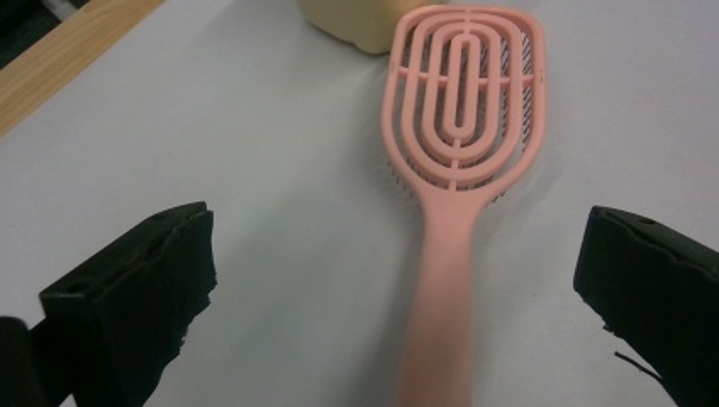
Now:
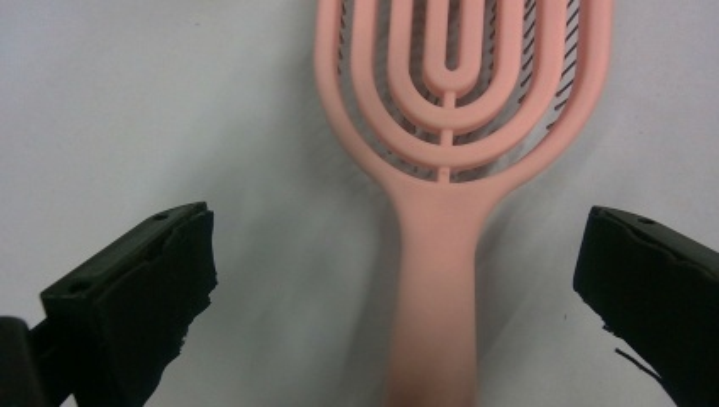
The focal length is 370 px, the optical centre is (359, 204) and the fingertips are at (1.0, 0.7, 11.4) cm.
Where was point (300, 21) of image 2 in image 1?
[365, 103]
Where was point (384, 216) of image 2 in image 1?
[412, 220]
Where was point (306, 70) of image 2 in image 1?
[365, 130]
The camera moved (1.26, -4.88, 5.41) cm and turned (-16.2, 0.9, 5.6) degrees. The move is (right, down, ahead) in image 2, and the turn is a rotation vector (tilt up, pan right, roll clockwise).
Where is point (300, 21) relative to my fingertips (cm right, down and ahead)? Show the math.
Same point in image 1: (365, 103)
Lens distortion: small
Corrected for the turn = (365, 103) rotated by (16.2, -0.9, -5.6) degrees = (343, -22)
Disparity in x = 343 - 300 = 43 px
Pixels from centre = 343 - 359 = -16 px
Depth = (focal length * move right - pixels from centre * move ahead) / disparity = (370 * 1.26 - (-16) * 5.41) / 43 = (466.2 - (-86.56)) / 43 = 552.76 / 43 = 12.9 cm
Right of the camera = (x - centre x) * depth / focal length = (300 - 359) * 12.9 / 370 = -2.1 cm
Down from the camera = (y - centre y) * depth / focal length = (21 - 204) * 12.9 / 370 = -6.4 cm
Offset = (right, down, depth) - fingertips = (-2.1, -6.4, 12.9) - (1.0, 0.7, 11.4) = (-3.1, -7.1, 1.5) cm
Would closing now pinch that exact spot? no
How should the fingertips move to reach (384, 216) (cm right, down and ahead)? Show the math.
Same point in image 1: (412, 220)
Lens distortion: small
Corrected for the turn = (412, 220) rotated by (16.2, -0.9, -5.6) degrees = (404, 109)
Disparity in y = 109 - 216 = -107 px
Pixels from centre = 109 - 204 = -95 px
Depth = (focal length * move down - pixels from centre * move ahead) / disparity = (370 * (-4.88) - (-95) * 5.41) / (-107) = (-1805.6 - (-513.95)) / (-107) = -1291.65 / (-107) = 12.1 cm
Right of the camera = (x - centre x) * depth / focal length = (384 - 359) * 12.1 / 370 = 0.8 cm
Down from the camera = (y - centre y) * depth / focal length = (216 - 204) * 12.1 / 370 = 0.4 cm
Offset = (right, down, depth) - fingertips = (0.8, 0.4, 12.1) - (1.0, 0.7, 11.4) = (-0.2, -0.3, 0.7) cm
Would closing now pinch that exact spot? maybe
